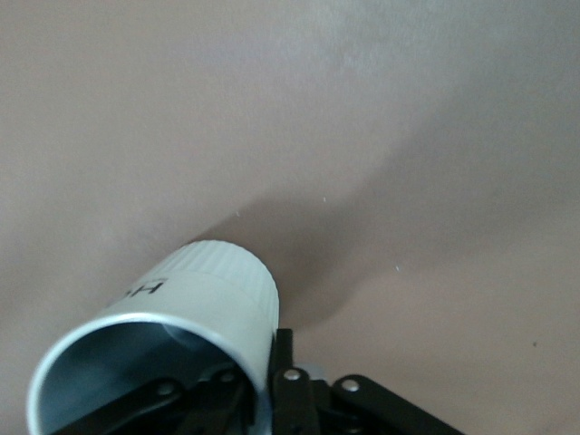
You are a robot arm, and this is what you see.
How far apart are the spot at (x=96, y=50) and the spot at (x=342, y=60) in real space, point to point?
approximately 12.7 cm
If I drew a straight line from the spot at (x=505, y=294) to the spot at (x=322, y=325), how long would it be?
approximately 10.9 cm
Depth of the spot at (x=522, y=201) from the viewer?
approximately 19.3 cm
depth from camera for the spot at (x=502, y=131)
approximately 18.5 cm
What's the camera's distance to the spot at (x=322, y=325)?
approximately 21.1 cm
In this picture, how far from the camera is the spot at (x=96, y=50)?
approximately 18.0 cm
